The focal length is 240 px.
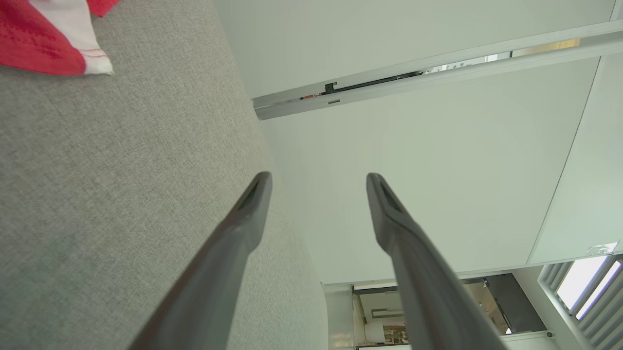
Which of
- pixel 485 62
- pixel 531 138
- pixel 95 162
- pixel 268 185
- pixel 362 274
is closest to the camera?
pixel 268 185

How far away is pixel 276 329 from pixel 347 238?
2.450ft

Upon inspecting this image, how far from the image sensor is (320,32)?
61.8cm

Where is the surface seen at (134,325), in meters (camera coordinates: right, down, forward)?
(-0.115, 0.103, 0.148)

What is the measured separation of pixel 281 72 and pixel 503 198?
911 millimetres

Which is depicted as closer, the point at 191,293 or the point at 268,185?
the point at 191,293

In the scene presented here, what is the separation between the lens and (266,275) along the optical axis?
0.330 metres

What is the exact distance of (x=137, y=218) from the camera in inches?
6.35

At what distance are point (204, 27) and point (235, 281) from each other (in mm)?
308

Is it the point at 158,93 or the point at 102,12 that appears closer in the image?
the point at 102,12

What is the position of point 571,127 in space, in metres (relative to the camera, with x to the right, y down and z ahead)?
(0.812, -0.126, 0.702)

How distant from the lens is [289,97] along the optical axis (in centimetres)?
72.1

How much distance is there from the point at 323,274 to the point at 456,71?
3.397ft

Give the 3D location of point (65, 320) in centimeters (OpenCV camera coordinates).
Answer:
(-12.9, 8.1, 11.5)

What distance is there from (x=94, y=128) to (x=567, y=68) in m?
0.992

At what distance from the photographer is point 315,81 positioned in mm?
690

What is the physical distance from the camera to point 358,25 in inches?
23.74

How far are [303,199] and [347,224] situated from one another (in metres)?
0.223

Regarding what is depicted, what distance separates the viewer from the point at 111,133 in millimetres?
152

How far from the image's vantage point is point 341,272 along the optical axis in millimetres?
1189

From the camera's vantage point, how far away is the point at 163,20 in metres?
0.213

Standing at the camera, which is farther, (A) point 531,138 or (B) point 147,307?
(A) point 531,138

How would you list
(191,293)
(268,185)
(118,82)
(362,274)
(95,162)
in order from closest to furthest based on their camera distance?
(191,293)
(268,185)
(95,162)
(118,82)
(362,274)
